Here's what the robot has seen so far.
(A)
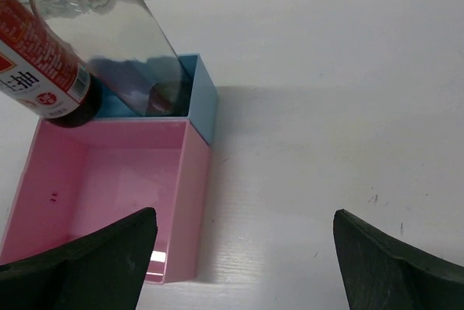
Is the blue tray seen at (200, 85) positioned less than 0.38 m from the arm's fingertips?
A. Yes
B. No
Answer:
A. Yes
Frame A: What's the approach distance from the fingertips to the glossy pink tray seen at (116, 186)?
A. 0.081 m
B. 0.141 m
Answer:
B. 0.141 m
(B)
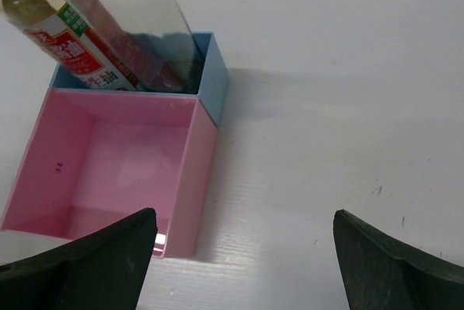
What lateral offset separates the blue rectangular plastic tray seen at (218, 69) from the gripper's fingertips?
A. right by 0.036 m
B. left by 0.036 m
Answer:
B. left by 0.036 m
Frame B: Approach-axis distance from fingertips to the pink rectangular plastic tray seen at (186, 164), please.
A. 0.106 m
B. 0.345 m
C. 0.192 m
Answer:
A. 0.106 m
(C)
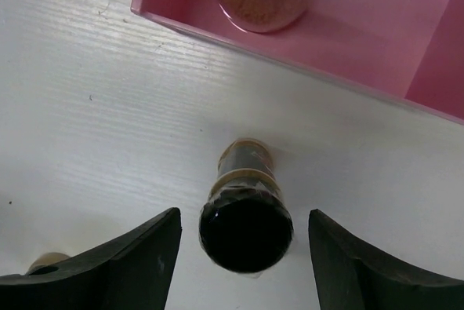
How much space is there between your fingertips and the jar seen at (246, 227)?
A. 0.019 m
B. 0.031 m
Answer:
A. 0.019 m
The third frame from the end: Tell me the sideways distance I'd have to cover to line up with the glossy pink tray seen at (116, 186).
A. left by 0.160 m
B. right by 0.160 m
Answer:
A. left by 0.160 m
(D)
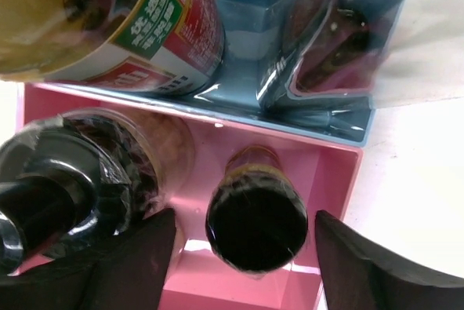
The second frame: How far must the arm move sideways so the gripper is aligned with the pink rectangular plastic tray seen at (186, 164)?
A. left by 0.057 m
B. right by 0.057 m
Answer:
A. left by 0.057 m
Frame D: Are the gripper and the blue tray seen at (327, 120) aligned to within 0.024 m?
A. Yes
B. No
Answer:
B. No
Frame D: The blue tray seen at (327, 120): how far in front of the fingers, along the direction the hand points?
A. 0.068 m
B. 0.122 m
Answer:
A. 0.068 m
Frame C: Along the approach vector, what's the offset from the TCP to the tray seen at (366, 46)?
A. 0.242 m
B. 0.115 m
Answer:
B. 0.115 m
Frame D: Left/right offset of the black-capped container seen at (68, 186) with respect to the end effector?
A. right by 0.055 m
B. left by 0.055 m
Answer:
B. left by 0.055 m
